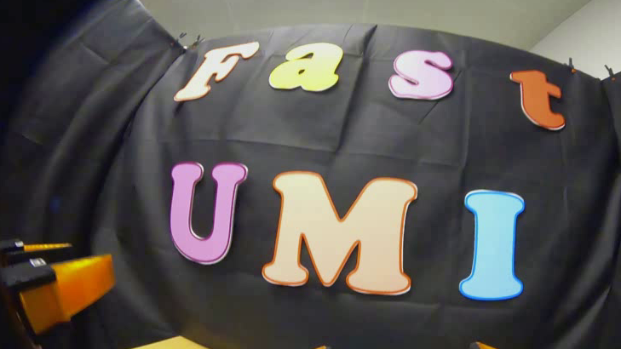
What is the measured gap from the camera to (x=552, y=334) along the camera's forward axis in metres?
0.372

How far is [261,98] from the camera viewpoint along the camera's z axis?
80.0cm

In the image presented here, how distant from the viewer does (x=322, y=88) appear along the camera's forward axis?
31.08 inches

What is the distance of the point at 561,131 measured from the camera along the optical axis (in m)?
0.598

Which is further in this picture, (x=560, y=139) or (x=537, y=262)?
(x=560, y=139)

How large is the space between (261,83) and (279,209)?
1.530ft

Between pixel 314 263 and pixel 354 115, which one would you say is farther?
pixel 354 115

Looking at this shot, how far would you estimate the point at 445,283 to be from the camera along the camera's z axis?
0.509 metres

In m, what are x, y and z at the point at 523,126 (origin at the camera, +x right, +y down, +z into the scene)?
(0.614, -0.206, 0.632)

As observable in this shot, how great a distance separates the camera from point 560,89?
68.5 cm

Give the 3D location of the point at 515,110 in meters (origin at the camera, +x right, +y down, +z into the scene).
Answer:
(0.610, -0.273, 0.664)

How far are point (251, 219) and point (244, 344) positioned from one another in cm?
39.1

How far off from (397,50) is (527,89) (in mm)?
491

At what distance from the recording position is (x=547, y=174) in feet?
1.793

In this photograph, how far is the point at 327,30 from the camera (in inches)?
36.76

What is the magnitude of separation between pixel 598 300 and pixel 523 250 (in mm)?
361

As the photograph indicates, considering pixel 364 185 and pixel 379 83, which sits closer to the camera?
pixel 364 185

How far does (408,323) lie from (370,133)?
559 mm

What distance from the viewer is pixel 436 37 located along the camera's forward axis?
87.7cm

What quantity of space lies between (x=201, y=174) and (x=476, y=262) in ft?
2.469

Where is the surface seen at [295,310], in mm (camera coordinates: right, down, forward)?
(-58, 359, 584)
